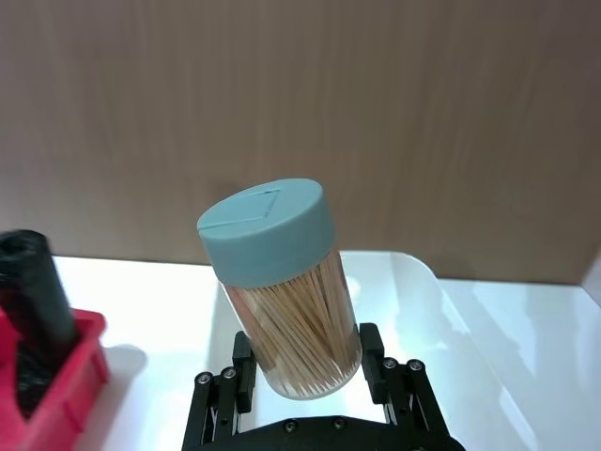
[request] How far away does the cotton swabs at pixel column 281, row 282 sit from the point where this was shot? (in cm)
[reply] 11.5
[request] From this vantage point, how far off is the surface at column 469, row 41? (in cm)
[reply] 35.3
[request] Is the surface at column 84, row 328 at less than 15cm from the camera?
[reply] No.
